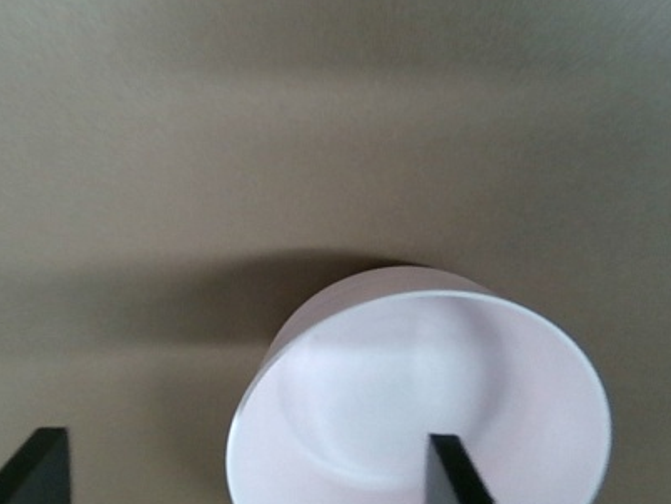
What's the depth to the spot at (284,52) (cm)?
20 cm
What's the depth to the spot at (107,292) (cm)?
22 cm
What's the depth to the spot at (109,266) (cm)?
22 cm
What's the depth to the spot at (100,199) (cm)?
21 cm
What's the depth to the spot at (585,249) (cm)?
24 cm
What's the depth to the spot at (105,461) (cm)?
25 cm
Could you estimate how far the spot at (585,35) is from the camera (cm)?
21 cm
How far from the spot at (109,266) is the spot at (107,292) (cm)?
1 cm
